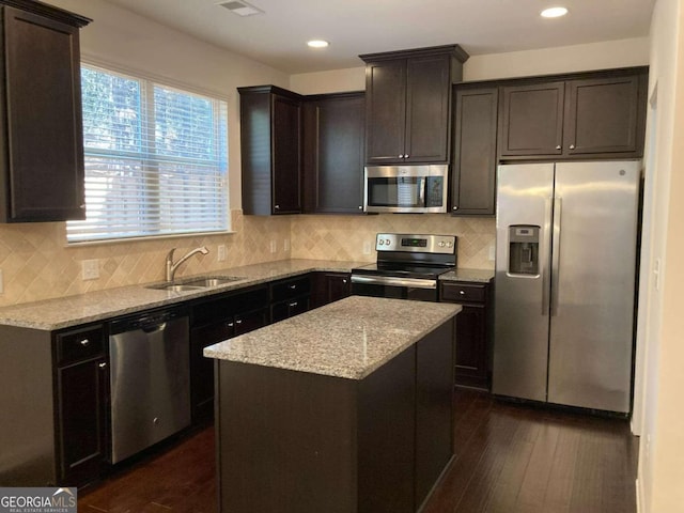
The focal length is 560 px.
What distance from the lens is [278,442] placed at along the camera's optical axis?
82.0 inches

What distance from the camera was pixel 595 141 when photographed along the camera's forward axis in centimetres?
405

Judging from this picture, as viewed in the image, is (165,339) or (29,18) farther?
(165,339)

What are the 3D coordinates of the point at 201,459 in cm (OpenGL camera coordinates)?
(-81, -117, -322)

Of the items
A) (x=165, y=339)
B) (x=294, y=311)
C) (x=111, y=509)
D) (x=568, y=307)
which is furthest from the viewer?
(x=294, y=311)

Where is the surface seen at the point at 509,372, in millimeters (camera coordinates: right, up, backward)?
(1238, -858, -4117)

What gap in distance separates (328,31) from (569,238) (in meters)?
2.27

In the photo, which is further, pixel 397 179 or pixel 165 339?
pixel 397 179

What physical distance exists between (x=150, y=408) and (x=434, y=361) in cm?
164

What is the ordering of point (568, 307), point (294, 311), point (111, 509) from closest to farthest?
point (111, 509) → point (568, 307) → point (294, 311)

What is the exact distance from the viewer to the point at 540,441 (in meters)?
3.47

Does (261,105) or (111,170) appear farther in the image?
(261,105)

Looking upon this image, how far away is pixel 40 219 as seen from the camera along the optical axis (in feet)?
9.24

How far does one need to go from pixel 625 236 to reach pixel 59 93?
351 cm

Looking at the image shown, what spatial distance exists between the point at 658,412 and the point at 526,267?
2089 millimetres

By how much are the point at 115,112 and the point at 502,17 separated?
8.63 feet

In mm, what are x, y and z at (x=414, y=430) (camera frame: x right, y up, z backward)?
(325, -782, -2506)

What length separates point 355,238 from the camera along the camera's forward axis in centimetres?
541

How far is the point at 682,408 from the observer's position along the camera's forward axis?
2.03 meters

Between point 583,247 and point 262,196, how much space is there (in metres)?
2.59

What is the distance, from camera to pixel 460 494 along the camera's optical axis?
2.81 meters

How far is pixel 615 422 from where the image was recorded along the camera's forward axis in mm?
3807

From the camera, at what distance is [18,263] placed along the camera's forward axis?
3.03 metres
